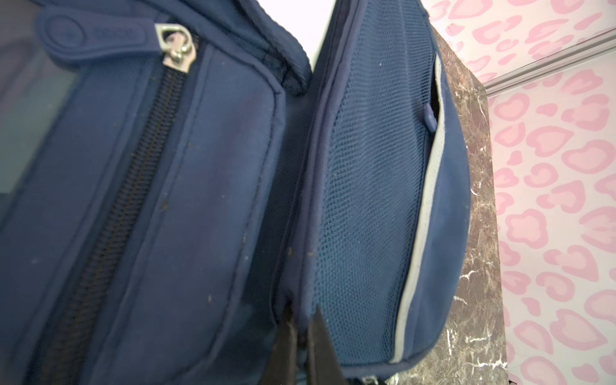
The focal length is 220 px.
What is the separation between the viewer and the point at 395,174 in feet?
0.45

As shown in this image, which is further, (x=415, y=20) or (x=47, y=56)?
(x=415, y=20)

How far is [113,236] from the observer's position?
0.07 m

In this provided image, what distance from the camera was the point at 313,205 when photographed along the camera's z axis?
0.289 ft

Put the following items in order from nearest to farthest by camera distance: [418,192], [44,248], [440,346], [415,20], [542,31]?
[44,248]
[418,192]
[415,20]
[440,346]
[542,31]

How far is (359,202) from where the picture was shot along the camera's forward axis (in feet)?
0.36

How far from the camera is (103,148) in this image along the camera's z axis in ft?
0.23

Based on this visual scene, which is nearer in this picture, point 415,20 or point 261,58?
point 261,58

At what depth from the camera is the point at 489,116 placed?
64.5cm

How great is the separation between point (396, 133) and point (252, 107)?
0.09 meters

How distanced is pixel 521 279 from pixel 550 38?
53.6cm

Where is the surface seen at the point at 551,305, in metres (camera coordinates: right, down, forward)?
(0.588, 0.248, 0.504)

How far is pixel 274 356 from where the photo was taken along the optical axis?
64 mm

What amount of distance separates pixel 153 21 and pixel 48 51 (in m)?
0.03

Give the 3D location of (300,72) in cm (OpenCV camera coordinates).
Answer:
(0.0, -5.7, 11.0)

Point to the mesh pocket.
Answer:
(366, 200)

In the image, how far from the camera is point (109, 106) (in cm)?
7.3

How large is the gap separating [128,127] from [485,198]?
2.206 ft
